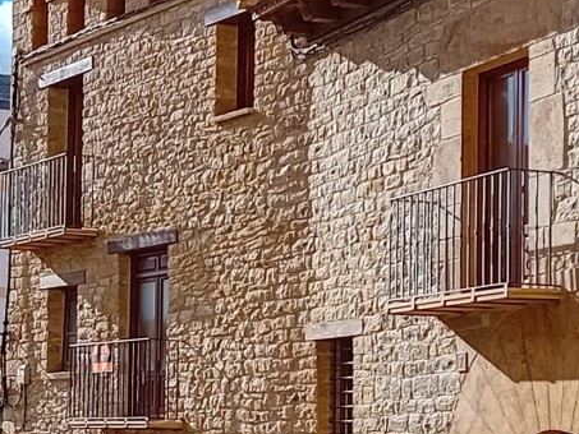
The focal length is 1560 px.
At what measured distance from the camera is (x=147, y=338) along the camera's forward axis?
17.7 m

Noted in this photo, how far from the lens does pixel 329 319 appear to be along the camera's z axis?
15.0 metres

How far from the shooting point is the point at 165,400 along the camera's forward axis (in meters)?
17.3

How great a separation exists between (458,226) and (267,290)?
3737mm

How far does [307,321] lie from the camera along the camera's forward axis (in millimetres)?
15302

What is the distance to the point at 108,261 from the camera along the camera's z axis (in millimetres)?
18762

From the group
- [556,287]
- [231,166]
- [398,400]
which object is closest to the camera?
[556,287]

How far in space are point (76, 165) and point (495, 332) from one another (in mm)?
8424

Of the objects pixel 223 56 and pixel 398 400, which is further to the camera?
pixel 223 56

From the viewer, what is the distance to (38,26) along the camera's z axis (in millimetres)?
20906

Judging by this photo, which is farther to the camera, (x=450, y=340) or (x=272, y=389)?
(x=272, y=389)

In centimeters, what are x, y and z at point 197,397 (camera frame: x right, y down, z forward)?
(-100, 197, 1686)

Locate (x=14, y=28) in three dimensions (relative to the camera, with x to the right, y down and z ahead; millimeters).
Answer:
(-3777, -2591, 21398)

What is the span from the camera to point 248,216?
16.3m

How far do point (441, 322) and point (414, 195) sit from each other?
1.15 meters

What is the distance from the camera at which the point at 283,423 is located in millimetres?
15496

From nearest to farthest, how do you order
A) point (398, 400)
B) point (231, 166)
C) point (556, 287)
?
point (556, 287)
point (398, 400)
point (231, 166)

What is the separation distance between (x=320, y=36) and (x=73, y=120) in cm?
583

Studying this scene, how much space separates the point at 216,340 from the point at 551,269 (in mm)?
5584

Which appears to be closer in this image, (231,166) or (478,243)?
(478,243)

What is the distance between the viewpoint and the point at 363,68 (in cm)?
1475

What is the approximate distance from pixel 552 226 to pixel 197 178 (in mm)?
6124

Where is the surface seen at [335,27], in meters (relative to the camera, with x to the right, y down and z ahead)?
(0.44, -1.82, 15.19)
